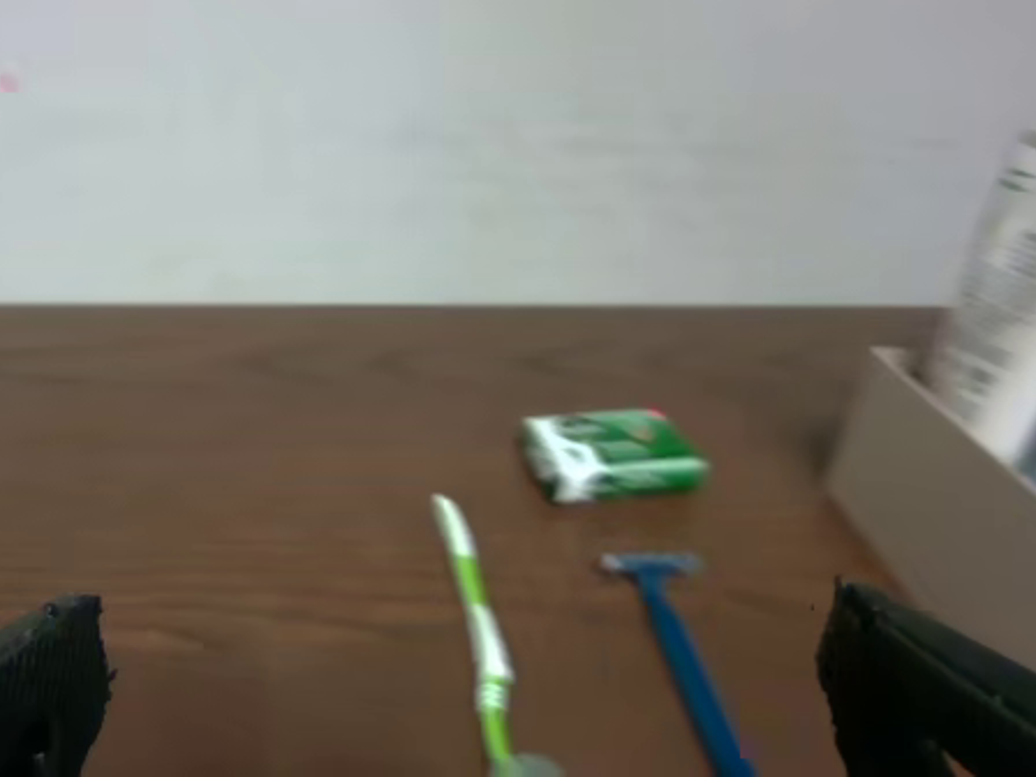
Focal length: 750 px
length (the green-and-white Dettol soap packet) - 0.092 m.
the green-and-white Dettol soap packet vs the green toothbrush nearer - The green toothbrush.
